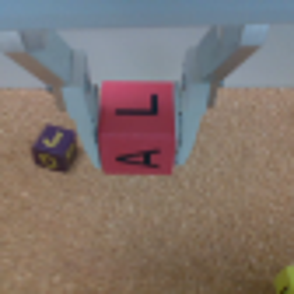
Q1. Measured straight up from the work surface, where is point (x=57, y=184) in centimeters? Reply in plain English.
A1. Point (x=57, y=184) is 0.0 cm above the work surface.

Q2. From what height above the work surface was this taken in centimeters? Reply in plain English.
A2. The camera is 34.3 cm above the work surface.

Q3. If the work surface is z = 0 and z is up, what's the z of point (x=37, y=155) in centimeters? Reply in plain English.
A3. Relative to the work surface, the height of point (x=37, y=155) is 2.3 cm.

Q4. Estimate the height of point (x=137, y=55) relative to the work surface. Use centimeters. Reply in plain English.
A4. Relative to the work surface, the height of point (x=137, y=55) is 1.5 cm.

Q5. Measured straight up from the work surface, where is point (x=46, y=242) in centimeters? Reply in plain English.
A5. Relative to the work surface, the height of point (x=46, y=242) is 0.0 cm.

